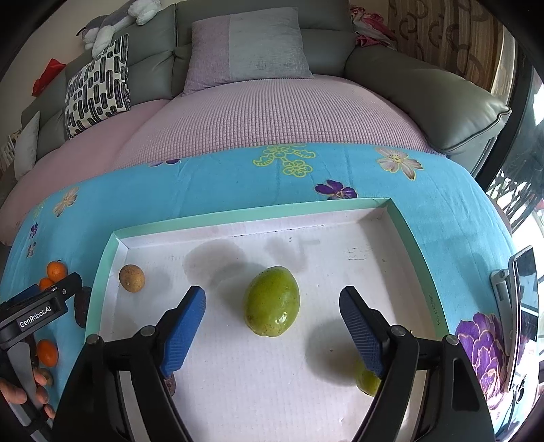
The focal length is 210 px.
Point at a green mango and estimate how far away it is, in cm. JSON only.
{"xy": [272, 301], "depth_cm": 12.5}
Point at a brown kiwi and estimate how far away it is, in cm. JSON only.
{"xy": [132, 278], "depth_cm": 15.6}
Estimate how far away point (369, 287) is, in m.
0.16
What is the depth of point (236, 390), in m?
0.12
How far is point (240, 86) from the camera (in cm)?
45.7
